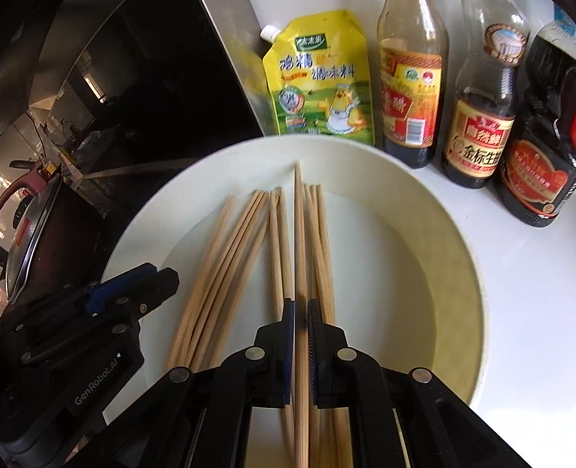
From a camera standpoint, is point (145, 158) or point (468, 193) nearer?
point (468, 193)

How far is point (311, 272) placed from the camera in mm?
179

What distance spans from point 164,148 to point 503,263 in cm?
49.0

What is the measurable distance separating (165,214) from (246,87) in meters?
0.161

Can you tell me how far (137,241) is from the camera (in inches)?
8.06

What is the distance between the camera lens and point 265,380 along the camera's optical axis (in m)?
0.067

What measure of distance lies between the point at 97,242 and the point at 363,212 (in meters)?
0.319

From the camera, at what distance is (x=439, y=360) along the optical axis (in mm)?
114

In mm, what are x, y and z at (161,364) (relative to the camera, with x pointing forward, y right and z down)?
(173, -118, 116)

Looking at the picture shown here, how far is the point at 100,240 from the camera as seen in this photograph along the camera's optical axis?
0.248 m

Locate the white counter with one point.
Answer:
(539, 283)

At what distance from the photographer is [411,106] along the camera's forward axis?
173mm

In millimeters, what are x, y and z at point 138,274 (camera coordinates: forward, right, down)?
(132, -97, 24)

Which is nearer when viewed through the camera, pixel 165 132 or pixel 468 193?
pixel 468 193

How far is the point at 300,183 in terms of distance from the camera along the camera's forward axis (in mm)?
203

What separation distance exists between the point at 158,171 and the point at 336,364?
0.460m

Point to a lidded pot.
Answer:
[29, 236]

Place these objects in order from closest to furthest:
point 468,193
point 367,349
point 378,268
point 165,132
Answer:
point 367,349 < point 378,268 < point 468,193 < point 165,132

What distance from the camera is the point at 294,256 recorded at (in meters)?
0.177
